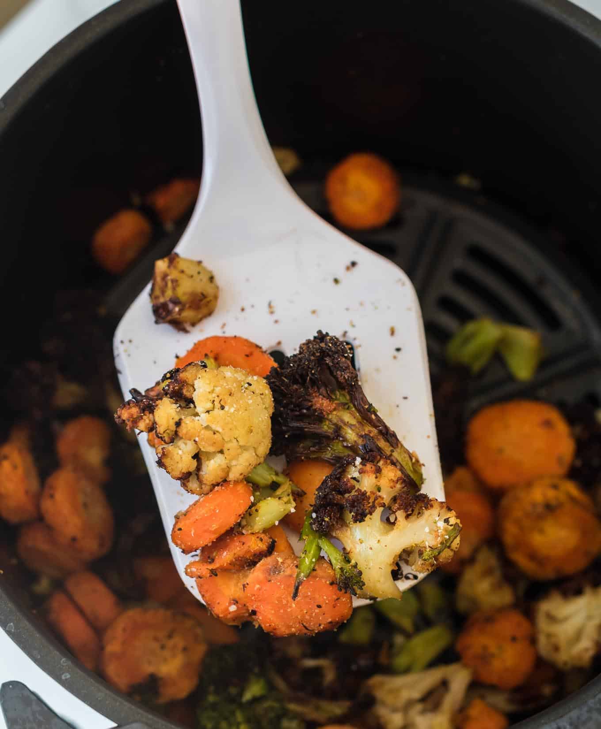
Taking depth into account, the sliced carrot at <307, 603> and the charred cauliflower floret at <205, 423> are 50 mm apart.
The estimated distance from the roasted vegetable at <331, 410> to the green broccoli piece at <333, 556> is 36 mm.
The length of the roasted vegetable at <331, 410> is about 46 mm.
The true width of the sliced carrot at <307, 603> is 19 mm.
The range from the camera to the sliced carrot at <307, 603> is 263 mm.
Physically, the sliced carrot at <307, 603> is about 26 mm in length.
